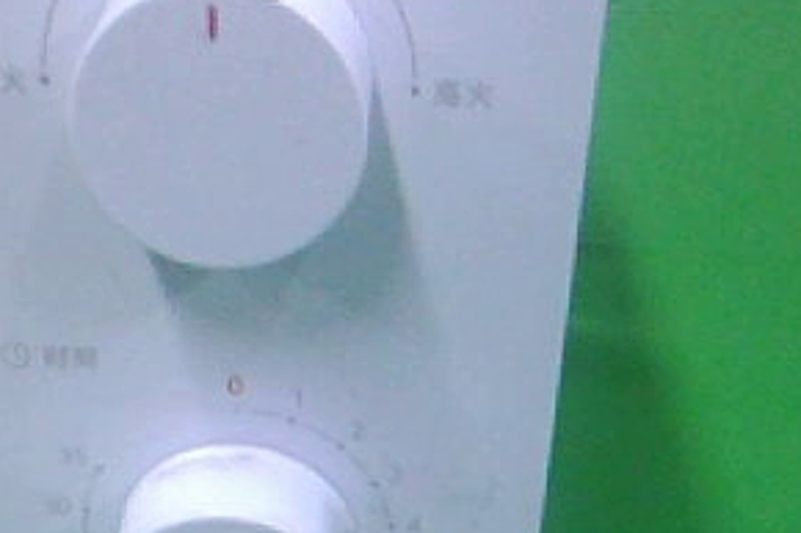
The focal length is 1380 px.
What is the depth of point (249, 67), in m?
0.16
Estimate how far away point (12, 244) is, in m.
0.19
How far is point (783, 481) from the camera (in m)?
0.41
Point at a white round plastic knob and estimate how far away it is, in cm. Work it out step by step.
Pixel: (225, 84)
Edges: (70, 103), (368, 103)
Size in the image = 368 - 70 = 298 px
True size: about 3.5 cm
Depth = focal length * true size / size in the image = 1380 * 3.5 / 298 = 16.2 cm
